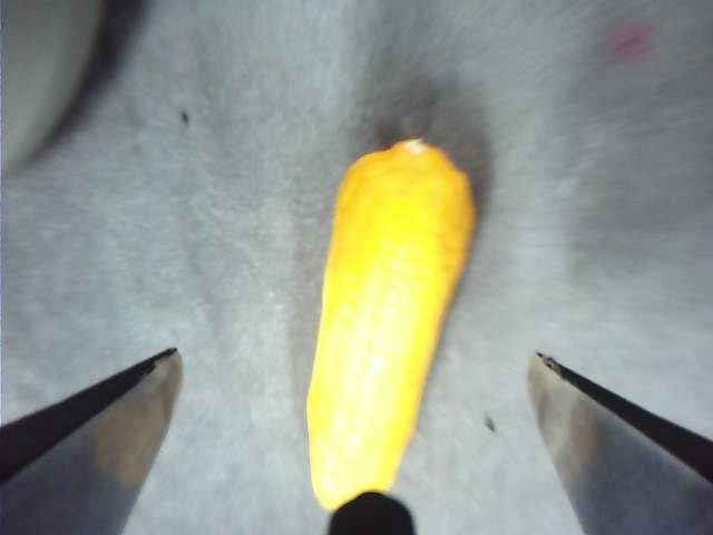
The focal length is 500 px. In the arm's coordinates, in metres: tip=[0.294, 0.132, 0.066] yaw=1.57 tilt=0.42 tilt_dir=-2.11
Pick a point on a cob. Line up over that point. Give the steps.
Cob: pixel (384, 322)
Going straight down, the gripper lands at: (395, 334)
Offset right in the picture ≈ -0.003 m
Offset up in the picture ≈ 0.004 m
Picture right, in the arm's axes = (cos(yaw), sin(yaw)) = (cos(1.57), sin(1.57)) = (0.001, 1.000)
Picture up, in the arm's axes = (-sin(yaw), cos(yaw)) = (-1.000, 0.001)
Move = offset right · picture right + offset up · picture up = -0.003 · (0.001, 1.000) + 0.004 · (-1.000, 0.001) = (-0.004, -0.003) m
Target = tip + move = (0.294, 0.132) + (-0.004, -0.003) = (0.290, 0.129) m
Distance to move = √((-0.004)² + (-0.003)²) = 0.005 m
Lined up before the move (within 0.02 m)? 0.005 < 0.02, so yes
